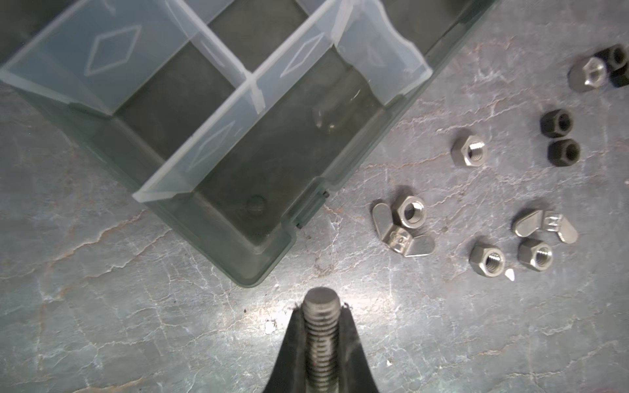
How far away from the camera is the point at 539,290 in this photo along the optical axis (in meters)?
0.21

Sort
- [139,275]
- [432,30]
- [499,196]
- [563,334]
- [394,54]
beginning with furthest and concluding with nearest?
[563,334] > [499,196] > [432,30] > [139,275] > [394,54]

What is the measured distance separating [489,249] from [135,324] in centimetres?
27.6

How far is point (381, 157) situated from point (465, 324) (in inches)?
6.33

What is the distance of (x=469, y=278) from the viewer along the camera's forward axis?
198 mm

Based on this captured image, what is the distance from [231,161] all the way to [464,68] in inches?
8.03

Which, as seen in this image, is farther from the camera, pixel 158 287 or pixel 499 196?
pixel 499 196

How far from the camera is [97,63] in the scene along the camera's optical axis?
0.363ft

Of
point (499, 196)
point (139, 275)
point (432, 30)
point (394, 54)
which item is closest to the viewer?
point (394, 54)

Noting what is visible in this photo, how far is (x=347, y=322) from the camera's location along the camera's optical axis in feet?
0.26

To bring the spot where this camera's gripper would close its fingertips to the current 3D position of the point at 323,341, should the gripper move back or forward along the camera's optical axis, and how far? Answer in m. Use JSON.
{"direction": "back", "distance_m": 0.022}

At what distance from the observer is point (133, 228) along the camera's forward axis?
0.15 m

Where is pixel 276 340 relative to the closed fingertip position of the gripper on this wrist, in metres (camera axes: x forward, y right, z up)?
(0.074, -0.034, -0.054)

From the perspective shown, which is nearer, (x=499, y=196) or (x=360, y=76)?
(x=360, y=76)

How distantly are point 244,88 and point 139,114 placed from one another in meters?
0.09

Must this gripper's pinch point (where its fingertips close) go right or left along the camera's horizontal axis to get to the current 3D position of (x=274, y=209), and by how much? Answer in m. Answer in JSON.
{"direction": "left", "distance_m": 0.034}

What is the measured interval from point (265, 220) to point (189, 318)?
8.4 cm

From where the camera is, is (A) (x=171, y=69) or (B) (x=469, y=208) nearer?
(A) (x=171, y=69)

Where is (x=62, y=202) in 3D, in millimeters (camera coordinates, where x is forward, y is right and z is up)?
(140, -166, -5)

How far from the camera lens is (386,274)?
0.599 ft

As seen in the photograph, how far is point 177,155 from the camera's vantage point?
3.83 inches

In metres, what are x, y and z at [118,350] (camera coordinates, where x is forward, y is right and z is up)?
(0.149, -0.139, -0.100)

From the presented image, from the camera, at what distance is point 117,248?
0.482ft

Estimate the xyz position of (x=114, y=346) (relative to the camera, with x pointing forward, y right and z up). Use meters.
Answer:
(0.149, -0.141, -0.096)

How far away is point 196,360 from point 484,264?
236mm

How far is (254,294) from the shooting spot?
6.46 inches

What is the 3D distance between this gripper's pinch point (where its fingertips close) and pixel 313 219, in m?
0.08
